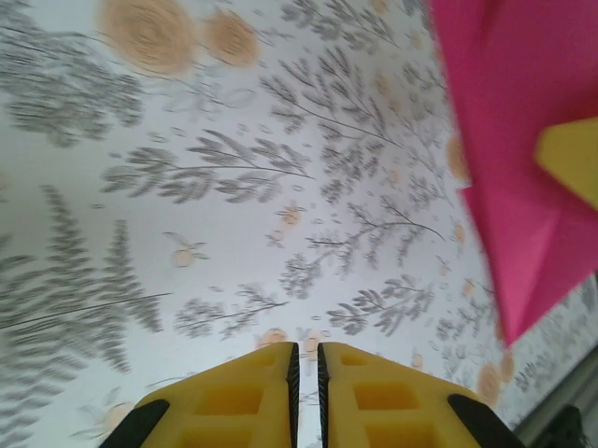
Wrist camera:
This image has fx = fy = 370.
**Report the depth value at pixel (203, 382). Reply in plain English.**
Maybe 2.8 in.

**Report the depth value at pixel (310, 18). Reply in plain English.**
Maybe 8.9 in.

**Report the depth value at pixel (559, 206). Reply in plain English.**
Maybe 6.5 in.

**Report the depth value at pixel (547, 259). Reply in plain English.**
Maybe 6.7 in.

